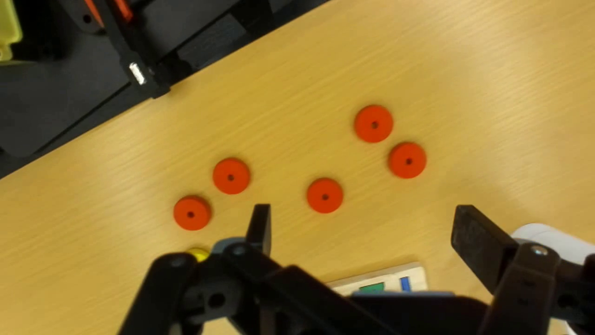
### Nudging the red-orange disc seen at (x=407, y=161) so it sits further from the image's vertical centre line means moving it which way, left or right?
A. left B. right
B

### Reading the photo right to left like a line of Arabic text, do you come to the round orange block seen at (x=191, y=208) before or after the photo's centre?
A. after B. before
A

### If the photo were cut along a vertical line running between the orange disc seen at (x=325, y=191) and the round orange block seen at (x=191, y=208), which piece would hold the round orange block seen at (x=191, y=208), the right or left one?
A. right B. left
B

